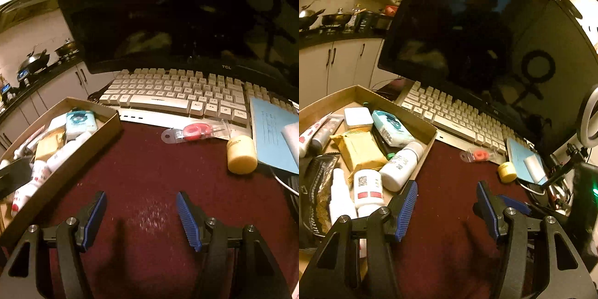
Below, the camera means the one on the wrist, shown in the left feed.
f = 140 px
<question>distance from camera to the white keyboard near (177,97)? Reply in plain English.</question>
<answer>The distance from the camera to the white keyboard near (177,97) is 0.227m.</answer>
<question>distance from camera to the cardboard box near (97,140)? Reply in plain English.</question>
<answer>The distance from the camera to the cardboard box near (97,140) is 0.194m.</answer>
<question>distance from camera to the yellow jar near (241,154)? Reply in plain English.</question>
<answer>The distance from the camera to the yellow jar near (241,154) is 0.133m.</answer>
<question>distance from camera to the spot at (66,92)? Reply in plain English.</question>
<answer>The distance from the camera to the spot at (66,92) is 0.881m.</answer>
<question>distance from camera to the spot at (19,156)? Reply in plain English.</question>
<answer>The distance from the camera to the spot at (19,156) is 0.182m.</answer>
<question>distance from camera to the spot at (142,234)? Reply in plain English.</question>
<answer>The distance from the camera to the spot at (142,234) is 0.125m.</answer>
<question>Need the closer of the spot at (146,144) and the spot at (26,99) to the camera. Reply in plain English.</question>
<answer>In this photo, of the spot at (146,144) and the spot at (26,99), the one closer to the camera is the spot at (146,144).</answer>
<question>What's the distance to the spot at (130,161) from the camera position? Reply in plain English.</question>
<answer>Looking through the camera, the spot at (130,161) is about 0.188m away.</answer>
